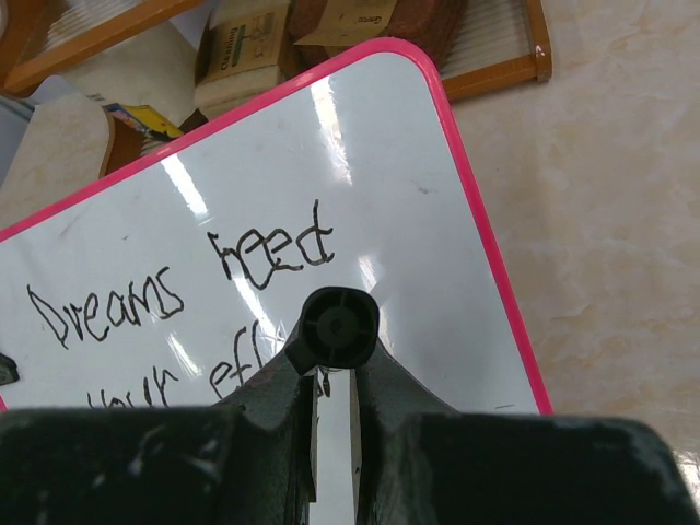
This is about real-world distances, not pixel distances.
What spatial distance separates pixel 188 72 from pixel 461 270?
403mm

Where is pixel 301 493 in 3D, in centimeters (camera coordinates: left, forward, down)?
(1.0, 8.3, 4.5)

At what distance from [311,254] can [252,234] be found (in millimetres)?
33

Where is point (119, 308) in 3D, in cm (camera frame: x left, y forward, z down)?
(13.5, 25.0, 2.5)

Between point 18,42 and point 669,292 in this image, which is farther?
point 18,42

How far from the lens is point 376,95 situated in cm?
18.6

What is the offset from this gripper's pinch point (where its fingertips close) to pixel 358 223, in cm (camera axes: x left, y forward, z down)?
(-0.7, 5.1, -4.0)

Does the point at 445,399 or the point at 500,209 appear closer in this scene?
the point at 445,399

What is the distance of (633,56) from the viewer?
0.327 metres

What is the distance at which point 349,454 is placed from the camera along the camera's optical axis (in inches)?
8.88

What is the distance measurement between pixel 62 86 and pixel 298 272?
73.7 cm

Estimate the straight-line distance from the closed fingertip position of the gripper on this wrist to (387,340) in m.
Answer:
0.065

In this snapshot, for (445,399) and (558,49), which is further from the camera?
(558,49)

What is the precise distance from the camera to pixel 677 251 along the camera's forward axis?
26.8 centimetres

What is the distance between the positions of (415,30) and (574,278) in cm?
22.3

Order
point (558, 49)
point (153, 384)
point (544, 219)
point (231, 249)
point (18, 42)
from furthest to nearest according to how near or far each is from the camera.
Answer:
point (18, 42), point (558, 49), point (544, 219), point (153, 384), point (231, 249)

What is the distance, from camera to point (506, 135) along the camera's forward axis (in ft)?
1.136

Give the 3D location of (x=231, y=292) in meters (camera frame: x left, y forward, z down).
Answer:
(0.063, 0.227, 0.014)

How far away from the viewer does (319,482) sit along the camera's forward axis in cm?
23.4

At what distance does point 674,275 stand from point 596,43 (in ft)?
0.667

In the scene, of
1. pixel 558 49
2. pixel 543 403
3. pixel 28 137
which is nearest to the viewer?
pixel 543 403

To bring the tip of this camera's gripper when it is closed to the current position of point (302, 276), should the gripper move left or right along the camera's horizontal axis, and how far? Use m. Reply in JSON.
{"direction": "left", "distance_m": 0.020}

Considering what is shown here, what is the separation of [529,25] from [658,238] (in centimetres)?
19.3

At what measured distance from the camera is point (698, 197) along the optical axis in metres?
0.274

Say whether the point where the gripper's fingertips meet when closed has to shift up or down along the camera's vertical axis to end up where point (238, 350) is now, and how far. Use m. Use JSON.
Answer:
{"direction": "down", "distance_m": 0.026}

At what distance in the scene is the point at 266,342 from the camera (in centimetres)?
22.7

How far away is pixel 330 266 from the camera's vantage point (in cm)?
20.8
